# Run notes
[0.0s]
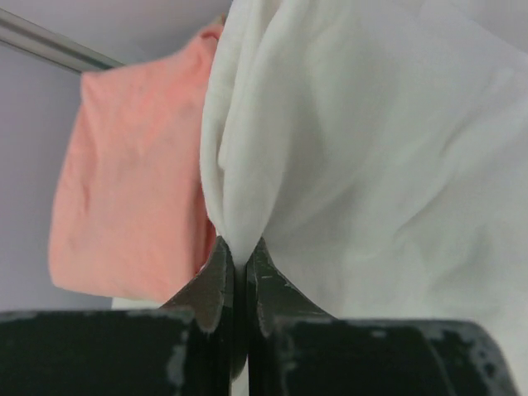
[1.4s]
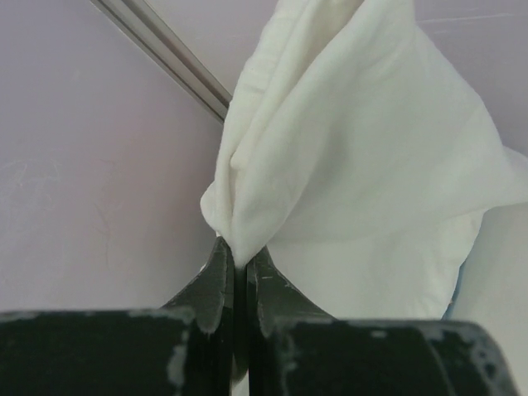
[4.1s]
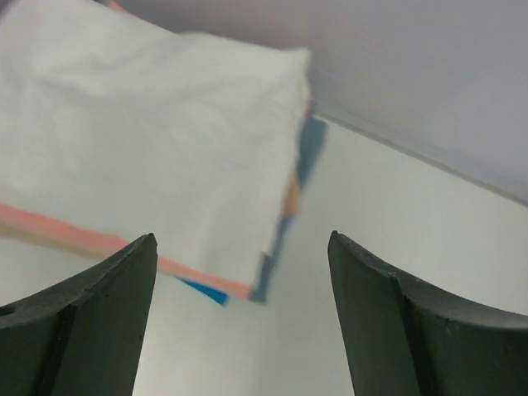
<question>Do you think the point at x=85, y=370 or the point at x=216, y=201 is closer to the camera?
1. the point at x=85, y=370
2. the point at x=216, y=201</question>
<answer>1</answer>
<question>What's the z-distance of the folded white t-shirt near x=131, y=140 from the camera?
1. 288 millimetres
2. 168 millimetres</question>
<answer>1</answer>
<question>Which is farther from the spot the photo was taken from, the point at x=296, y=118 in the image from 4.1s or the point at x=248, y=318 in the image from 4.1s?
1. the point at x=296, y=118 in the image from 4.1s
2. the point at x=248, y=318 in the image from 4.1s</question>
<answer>2</answer>
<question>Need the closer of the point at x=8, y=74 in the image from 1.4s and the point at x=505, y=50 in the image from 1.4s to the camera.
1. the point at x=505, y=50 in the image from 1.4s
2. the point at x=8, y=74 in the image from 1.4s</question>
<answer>1</answer>
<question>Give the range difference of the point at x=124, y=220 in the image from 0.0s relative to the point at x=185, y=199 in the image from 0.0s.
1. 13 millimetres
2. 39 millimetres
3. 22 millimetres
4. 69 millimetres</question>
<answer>2</answer>
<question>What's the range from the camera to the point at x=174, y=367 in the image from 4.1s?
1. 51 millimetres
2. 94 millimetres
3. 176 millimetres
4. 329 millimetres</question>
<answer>4</answer>
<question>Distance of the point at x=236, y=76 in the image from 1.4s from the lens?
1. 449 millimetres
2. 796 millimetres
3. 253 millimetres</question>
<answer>1</answer>
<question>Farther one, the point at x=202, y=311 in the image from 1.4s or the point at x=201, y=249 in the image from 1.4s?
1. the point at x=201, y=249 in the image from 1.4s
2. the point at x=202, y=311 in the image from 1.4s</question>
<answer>1</answer>
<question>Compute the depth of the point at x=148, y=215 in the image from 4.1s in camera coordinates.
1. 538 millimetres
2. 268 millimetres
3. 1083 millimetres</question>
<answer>2</answer>
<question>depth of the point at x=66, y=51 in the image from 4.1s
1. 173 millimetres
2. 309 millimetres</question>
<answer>2</answer>
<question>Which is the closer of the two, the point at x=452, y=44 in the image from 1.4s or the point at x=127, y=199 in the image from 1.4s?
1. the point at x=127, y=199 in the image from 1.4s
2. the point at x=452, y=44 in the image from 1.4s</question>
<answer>2</answer>
